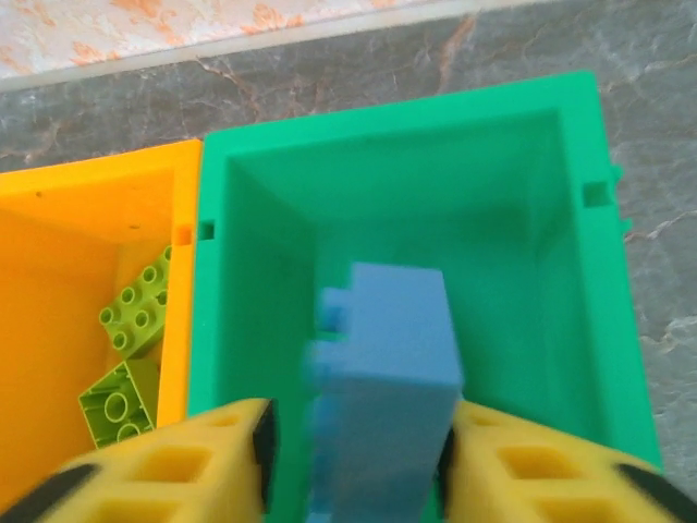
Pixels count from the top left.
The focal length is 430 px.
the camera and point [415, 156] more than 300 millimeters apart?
No.
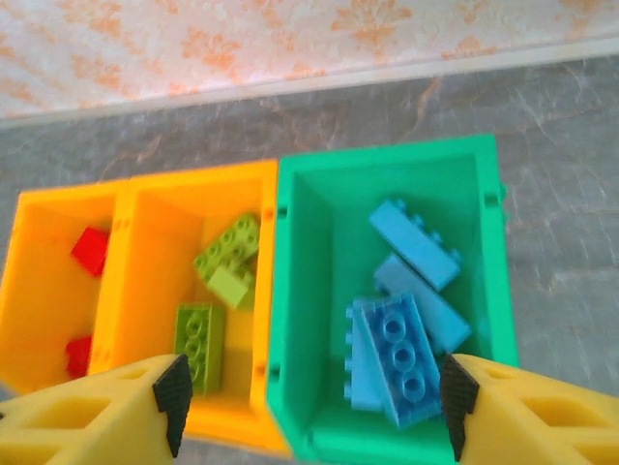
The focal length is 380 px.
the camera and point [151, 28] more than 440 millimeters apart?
No.
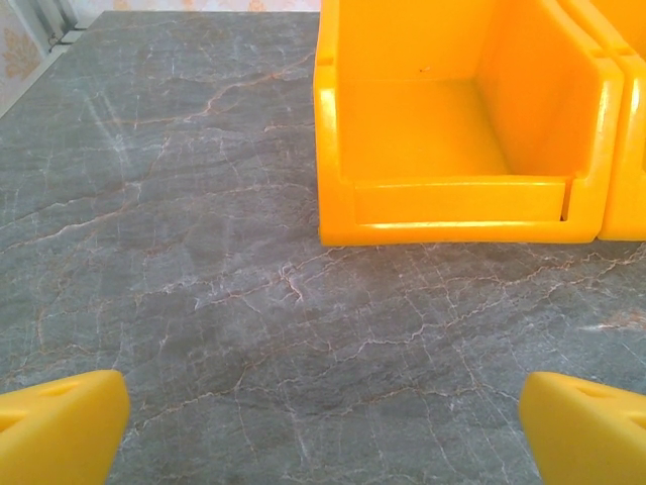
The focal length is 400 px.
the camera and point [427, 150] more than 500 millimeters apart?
No.
